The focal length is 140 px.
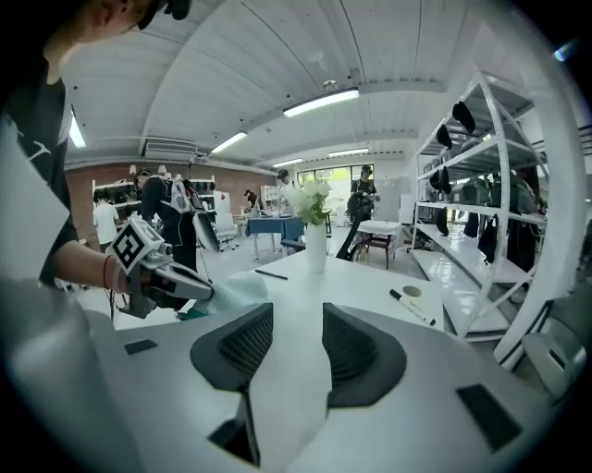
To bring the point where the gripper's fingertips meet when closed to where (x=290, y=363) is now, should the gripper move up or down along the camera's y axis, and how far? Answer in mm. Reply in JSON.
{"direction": "down", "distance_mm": 161}

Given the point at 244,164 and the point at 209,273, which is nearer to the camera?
the point at 209,273

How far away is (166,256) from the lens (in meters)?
0.205

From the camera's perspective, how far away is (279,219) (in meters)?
2.086

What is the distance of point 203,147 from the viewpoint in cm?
312.5

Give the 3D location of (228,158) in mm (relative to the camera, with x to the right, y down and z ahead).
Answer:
(-2354, -2646, 4127)

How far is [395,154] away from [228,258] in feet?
19.760

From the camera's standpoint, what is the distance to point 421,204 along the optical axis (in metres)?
1.745

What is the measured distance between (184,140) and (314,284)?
168.41 inches

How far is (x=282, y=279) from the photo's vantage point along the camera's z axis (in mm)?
461

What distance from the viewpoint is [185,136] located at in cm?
236.7

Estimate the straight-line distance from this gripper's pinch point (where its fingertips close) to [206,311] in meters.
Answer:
0.183

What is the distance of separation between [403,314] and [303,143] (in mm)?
4644

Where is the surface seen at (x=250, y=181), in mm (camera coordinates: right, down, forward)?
(-1761, -2044, 4902)

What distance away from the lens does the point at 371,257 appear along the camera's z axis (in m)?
2.437

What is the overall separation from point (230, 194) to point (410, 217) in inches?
244.58

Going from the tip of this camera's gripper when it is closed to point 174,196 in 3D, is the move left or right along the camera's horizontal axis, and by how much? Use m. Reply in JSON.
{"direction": "left", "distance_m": 1.066}

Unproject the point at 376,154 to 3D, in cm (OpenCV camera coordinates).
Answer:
(282.8, -289.8, 418.1)

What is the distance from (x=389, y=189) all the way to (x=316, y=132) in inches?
124.05

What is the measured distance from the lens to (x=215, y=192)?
11.854 ft

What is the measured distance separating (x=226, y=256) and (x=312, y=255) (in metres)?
2.923

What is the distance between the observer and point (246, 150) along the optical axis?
3889 millimetres

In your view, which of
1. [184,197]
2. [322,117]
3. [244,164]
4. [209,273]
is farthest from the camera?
[244,164]

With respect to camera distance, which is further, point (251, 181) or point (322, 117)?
point (251, 181)

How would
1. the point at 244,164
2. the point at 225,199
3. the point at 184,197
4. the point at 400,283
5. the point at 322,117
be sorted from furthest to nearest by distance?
the point at 244,164, the point at 225,199, the point at 322,117, the point at 184,197, the point at 400,283

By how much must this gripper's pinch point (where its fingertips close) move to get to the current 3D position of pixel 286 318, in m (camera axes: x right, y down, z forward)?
(-0.018, 0.136, 0.187)

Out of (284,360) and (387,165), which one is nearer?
(284,360)
